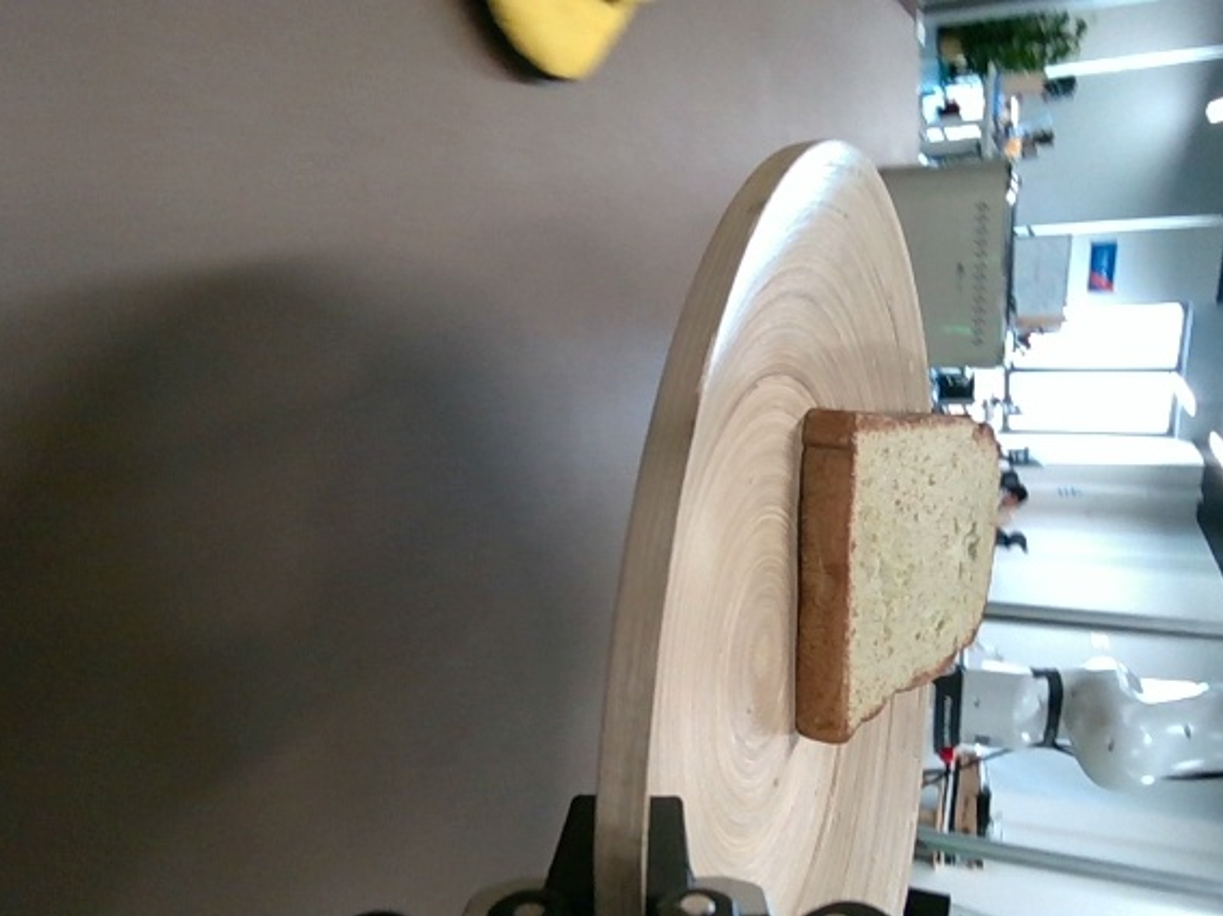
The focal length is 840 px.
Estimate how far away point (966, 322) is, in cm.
103.1
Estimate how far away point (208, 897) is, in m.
0.213
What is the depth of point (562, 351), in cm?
37.2
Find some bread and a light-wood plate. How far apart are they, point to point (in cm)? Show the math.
Bread: pixel (899, 491), depth: about 29.1 cm
Light-wood plate: pixel (798, 318), depth: about 24.8 cm
Difference across the image: about 6.4 cm
Depth difference = 29.1 - 24.8 = 4.3 cm
Total distance = sqrt(difference across the image^2 + depth difference^2) = sqrt(6.4^2 + 4.3^2) = 7.7 cm
